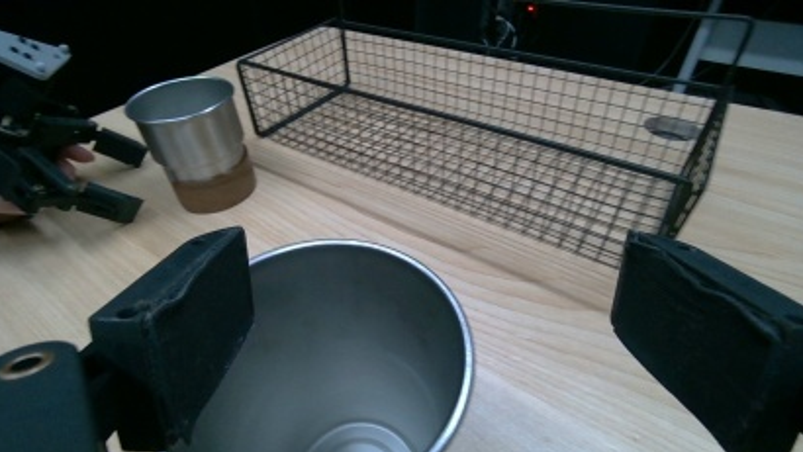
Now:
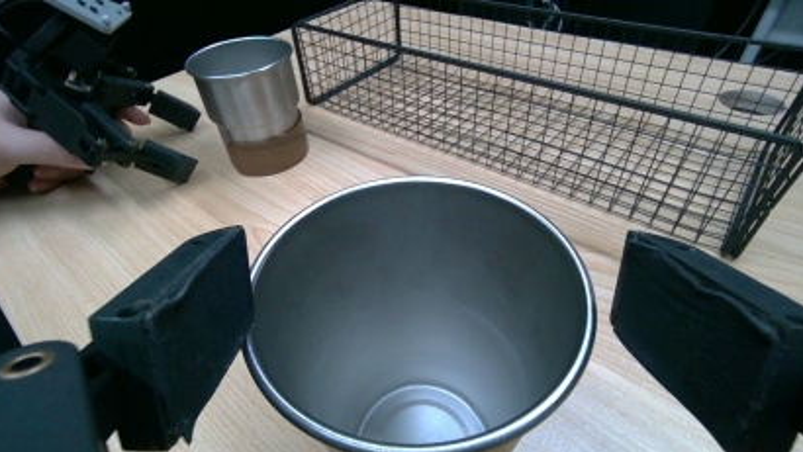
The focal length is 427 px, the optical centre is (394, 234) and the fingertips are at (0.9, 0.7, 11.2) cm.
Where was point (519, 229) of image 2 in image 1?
[422, 289]
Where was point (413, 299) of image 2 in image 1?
[338, 348]
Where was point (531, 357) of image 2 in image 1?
[437, 390]
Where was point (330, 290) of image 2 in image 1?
[255, 346]
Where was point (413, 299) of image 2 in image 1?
[338, 348]
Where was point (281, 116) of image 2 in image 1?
[226, 154]
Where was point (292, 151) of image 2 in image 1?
[239, 187]
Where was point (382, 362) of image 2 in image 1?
[314, 407]
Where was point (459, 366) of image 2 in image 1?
[385, 404]
